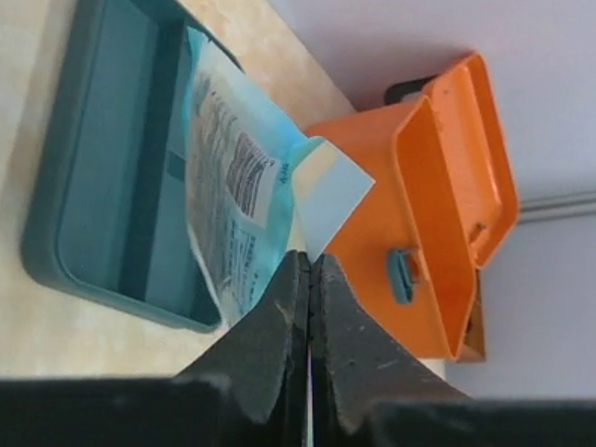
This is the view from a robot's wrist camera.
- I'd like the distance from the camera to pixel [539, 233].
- 106.5 cm.
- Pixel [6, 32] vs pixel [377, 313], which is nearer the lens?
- Pixel [6, 32].
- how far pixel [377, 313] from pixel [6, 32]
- 36.6 cm.
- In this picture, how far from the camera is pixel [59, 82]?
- 37.4 cm.
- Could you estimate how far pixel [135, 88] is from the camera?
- 43.2 cm.
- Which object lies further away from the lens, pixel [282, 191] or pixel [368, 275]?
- Pixel [368, 275].
